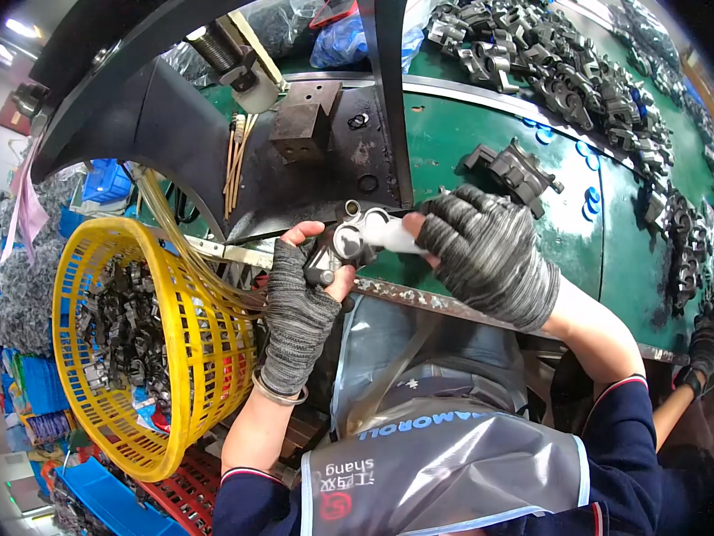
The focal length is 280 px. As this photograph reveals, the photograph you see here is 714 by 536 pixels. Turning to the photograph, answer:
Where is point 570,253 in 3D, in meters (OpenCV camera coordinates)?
(0.274, -0.022, 0.271)

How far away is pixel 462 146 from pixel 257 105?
25.0 centimetres

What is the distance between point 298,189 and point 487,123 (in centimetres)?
27.5

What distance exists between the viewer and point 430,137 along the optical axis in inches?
12.71

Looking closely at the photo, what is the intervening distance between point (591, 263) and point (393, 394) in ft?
1.05

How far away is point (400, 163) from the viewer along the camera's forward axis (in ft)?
0.86

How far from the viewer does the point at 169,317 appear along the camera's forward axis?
0.893 feet

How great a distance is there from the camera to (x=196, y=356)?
32.9 cm

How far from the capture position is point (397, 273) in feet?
1.00

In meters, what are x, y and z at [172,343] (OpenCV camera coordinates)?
(-0.221, 0.090, 0.266)

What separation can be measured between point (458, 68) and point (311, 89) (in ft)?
0.76

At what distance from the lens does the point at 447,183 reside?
312 millimetres

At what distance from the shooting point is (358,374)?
16.79 inches

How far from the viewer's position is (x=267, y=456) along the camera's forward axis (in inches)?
9.40

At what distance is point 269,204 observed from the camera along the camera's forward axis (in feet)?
1.10

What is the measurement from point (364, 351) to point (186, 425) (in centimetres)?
30.6

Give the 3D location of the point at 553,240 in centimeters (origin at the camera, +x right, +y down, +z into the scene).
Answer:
(24.6, -3.6, 27.7)

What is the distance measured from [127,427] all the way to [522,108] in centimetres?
99.9
